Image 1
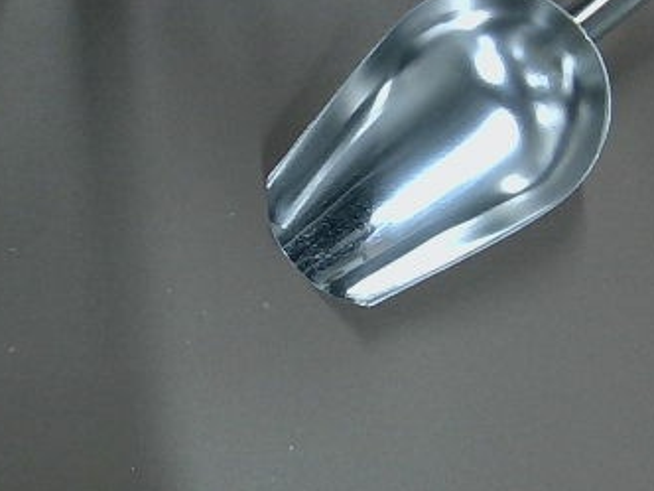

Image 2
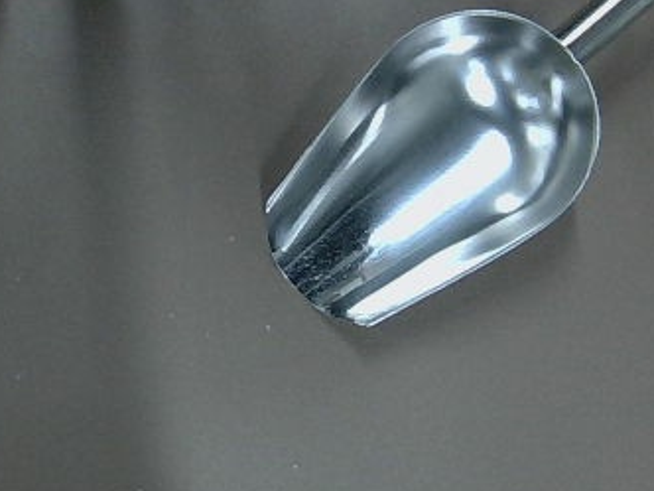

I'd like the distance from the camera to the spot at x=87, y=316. 40.2 centimetres
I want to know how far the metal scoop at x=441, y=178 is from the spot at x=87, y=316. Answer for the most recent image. 16.8 centimetres
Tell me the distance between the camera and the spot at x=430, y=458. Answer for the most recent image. 41.0 centimetres
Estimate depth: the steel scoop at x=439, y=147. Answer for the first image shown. 39.0 centimetres
